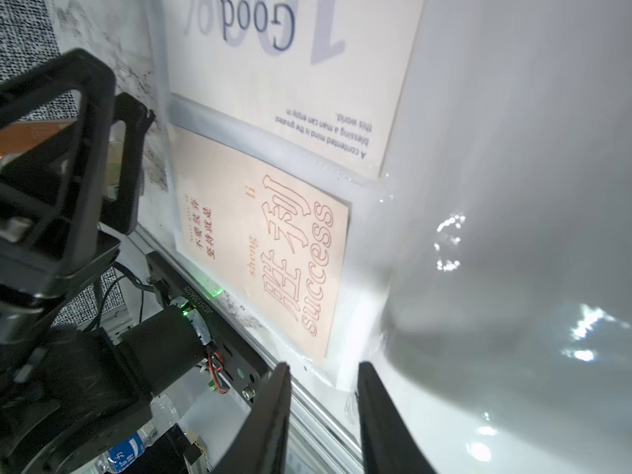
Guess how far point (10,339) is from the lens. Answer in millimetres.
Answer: About 108 mm from the camera.
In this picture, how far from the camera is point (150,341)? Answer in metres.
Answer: 0.25 m from the camera.
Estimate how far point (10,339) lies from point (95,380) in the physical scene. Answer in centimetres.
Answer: Estimated: 12 cm.
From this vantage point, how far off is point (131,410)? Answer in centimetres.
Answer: Depth: 21 cm.
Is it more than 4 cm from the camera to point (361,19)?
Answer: yes
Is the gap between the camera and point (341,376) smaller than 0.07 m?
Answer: no
